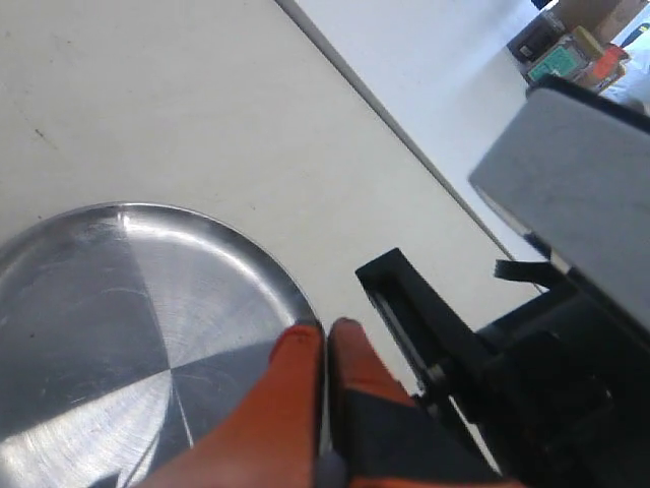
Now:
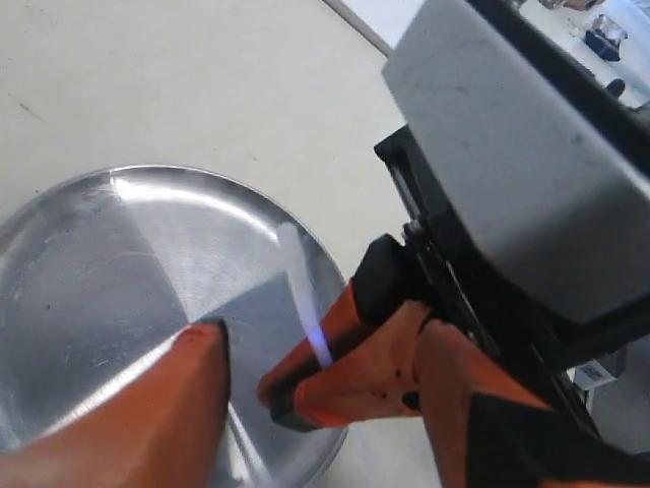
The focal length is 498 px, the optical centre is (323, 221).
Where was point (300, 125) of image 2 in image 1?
[302, 182]
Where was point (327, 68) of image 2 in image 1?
[334, 131]
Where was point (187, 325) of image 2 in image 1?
[167, 370]
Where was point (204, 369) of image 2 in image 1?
on the gripper
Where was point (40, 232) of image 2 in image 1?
[37, 258]
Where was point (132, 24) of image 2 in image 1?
[156, 67]
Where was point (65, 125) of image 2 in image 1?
[78, 155]
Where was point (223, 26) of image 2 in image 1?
[242, 80]
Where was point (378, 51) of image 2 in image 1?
[383, 121]
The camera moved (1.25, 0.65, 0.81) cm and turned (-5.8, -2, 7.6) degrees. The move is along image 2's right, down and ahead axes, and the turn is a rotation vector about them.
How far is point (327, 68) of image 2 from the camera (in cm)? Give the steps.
Match in image 1: (334, 131)
Lens distortion: small
With the camera's turn undone = (334, 131) rotated by (5.8, 2, -7.6) degrees = (336, 76)
Parallax in x = 336 - 327 = 9 px, too small to triangulate
Depth by eye: about 62.0 cm
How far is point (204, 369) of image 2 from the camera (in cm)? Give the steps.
Match in image 1: it moves with the camera, so can't triangulate
Depth by eye: about 9.6 cm
